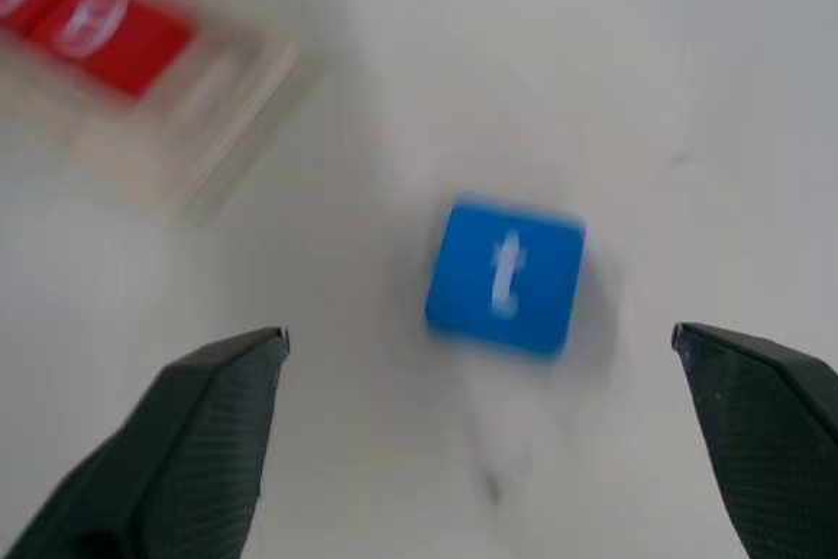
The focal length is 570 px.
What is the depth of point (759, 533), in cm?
7.9
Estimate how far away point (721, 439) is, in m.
0.09
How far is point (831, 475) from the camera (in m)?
0.06
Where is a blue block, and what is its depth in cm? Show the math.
Pixel: (507, 271)
Opposite edges: (438, 263), (575, 291)
Apparent span = √((575 − 438)² + (291 − 263)²) = 140 px
Actual span ≈ 3.4 cm
Distance from the camera = focal length × actual span ÷ apparent span = 570 × 3.4 ÷ 140 = 13.8 cm
